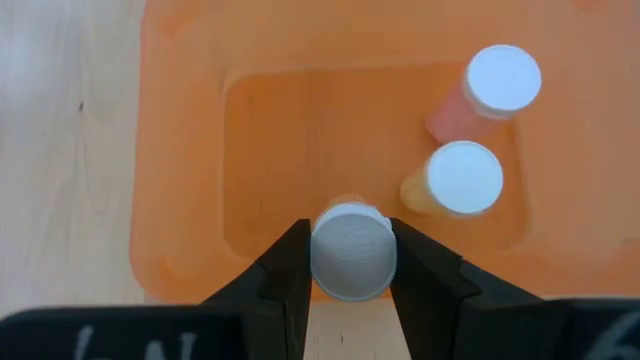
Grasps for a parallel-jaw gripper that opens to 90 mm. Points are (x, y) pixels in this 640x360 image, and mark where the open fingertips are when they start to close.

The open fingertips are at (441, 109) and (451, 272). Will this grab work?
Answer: No

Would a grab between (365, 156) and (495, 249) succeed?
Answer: Yes

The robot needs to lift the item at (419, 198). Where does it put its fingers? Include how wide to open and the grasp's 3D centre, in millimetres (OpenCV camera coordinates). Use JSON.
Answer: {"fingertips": [[362, 201], [518, 173]], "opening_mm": 67, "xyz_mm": [51, 3, 138]}

